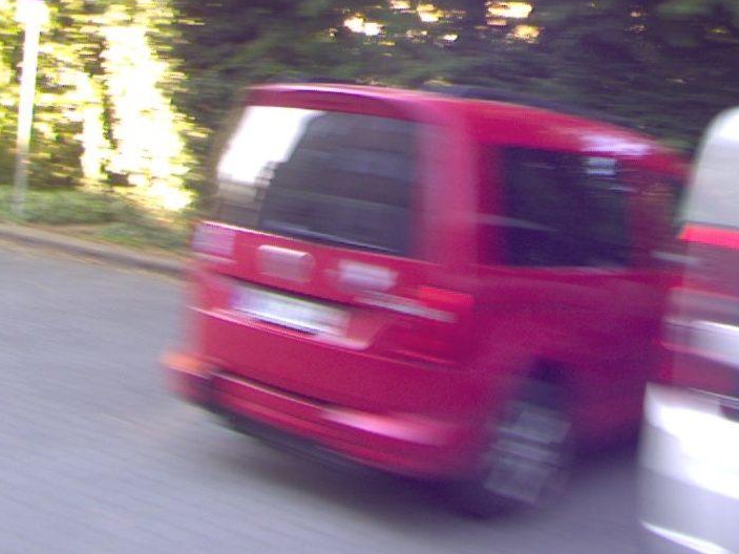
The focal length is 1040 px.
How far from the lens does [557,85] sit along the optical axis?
32.6ft

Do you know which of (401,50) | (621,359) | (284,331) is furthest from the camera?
(401,50)

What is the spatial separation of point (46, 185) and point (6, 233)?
4.28 meters

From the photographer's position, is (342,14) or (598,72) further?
(342,14)

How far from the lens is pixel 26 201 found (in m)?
14.7

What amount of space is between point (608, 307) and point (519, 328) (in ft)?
2.34

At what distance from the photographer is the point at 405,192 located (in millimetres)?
4271

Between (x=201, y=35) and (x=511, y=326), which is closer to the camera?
(x=511, y=326)

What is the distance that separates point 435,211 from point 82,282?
689cm

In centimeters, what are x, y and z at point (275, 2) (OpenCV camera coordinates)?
(-102, -299, 1183)

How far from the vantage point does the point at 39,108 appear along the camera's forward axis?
636 inches

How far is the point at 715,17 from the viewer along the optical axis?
8591 millimetres

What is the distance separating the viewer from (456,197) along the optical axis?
418 centimetres

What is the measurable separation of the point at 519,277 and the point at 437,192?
0.55 m

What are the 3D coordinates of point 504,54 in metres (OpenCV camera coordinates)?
(1.34, -2.12, 10.05)

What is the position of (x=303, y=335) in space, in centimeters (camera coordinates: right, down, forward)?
(-26, 23, 447)

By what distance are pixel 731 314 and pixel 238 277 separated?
2410 mm

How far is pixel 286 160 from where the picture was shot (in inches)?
181

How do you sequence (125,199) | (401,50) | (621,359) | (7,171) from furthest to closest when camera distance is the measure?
(7,171), (125,199), (401,50), (621,359)

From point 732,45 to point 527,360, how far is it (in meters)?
6.41

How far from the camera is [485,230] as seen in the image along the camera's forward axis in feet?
14.0

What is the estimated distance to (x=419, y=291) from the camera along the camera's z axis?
416 centimetres

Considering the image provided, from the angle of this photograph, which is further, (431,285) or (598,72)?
(598,72)
